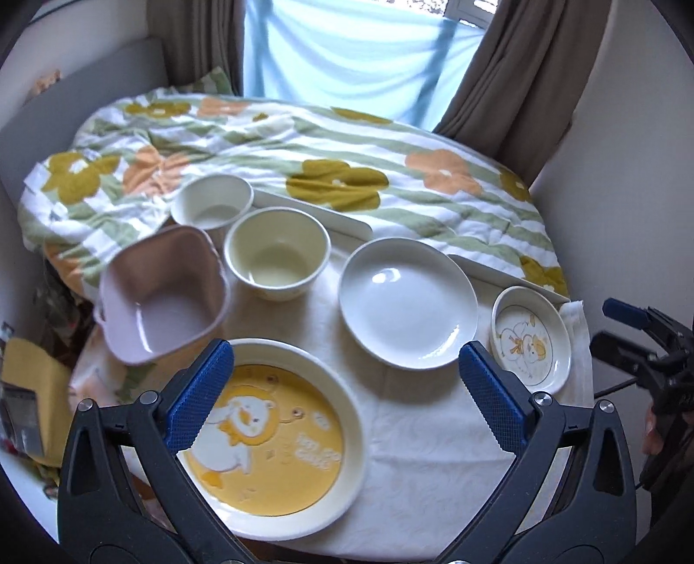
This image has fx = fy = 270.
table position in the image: (424, 469)
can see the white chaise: no
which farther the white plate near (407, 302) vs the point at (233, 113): the point at (233, 113)
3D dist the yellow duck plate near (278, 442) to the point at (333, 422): 5.8 centimeters
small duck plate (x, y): (530, 336)
